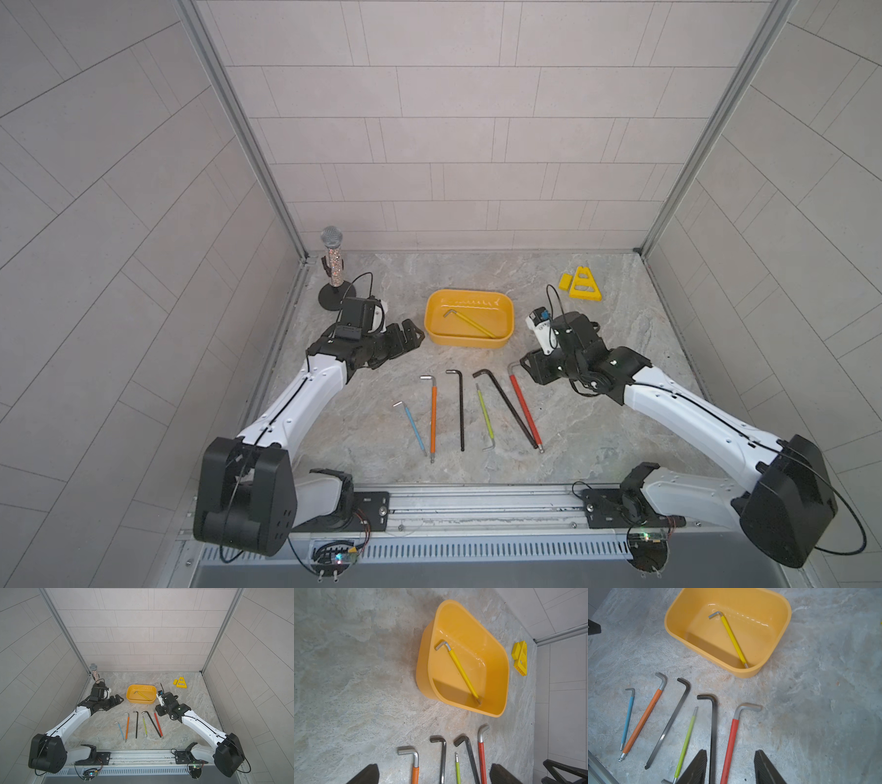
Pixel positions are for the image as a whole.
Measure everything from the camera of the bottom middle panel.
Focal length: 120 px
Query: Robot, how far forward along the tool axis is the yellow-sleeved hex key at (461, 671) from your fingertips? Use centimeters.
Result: 22.4 centimetres
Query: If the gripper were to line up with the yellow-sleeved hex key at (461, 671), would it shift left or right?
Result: right
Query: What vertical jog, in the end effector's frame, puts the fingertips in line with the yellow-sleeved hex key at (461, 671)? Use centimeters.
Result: up 1.2 centimetres
